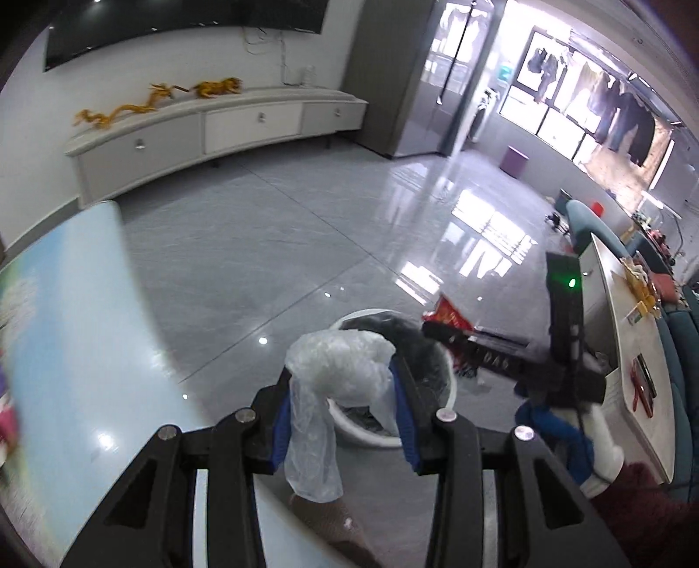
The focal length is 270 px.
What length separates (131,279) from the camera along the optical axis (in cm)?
19.1

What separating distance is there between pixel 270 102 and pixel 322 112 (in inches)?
15.95

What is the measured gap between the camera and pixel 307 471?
0.308ft

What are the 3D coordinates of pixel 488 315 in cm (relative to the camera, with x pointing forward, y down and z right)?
(95.5, 8.2, 56.1)

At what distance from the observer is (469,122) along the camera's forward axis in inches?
84.65

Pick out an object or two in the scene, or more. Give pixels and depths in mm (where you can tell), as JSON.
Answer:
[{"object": "white bin", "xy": [446, 376]}, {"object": "pale table", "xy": [629, 332]}, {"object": "long white TV cabinet", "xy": [219, 127], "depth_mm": 974}, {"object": "colourful sky-print cover", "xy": [74, 328]}, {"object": "crumpled clear plastic bag", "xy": [337, 363]}, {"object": "red wrapper", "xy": [450, 317], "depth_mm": 249}]

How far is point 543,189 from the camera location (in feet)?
8.98

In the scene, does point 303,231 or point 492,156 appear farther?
point 492,156

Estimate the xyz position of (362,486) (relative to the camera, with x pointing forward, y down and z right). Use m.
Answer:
(0.500, 0.436, 0.037)

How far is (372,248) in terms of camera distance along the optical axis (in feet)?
3.42

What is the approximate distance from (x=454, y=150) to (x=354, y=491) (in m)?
2.80

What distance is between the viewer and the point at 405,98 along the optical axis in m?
1.40

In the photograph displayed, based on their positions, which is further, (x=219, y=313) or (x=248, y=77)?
(x=248, y=77)

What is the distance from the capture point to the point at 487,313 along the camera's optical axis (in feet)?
3.15

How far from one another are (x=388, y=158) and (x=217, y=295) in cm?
160.3

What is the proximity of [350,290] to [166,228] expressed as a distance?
755 millimetres

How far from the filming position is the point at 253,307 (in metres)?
0.74
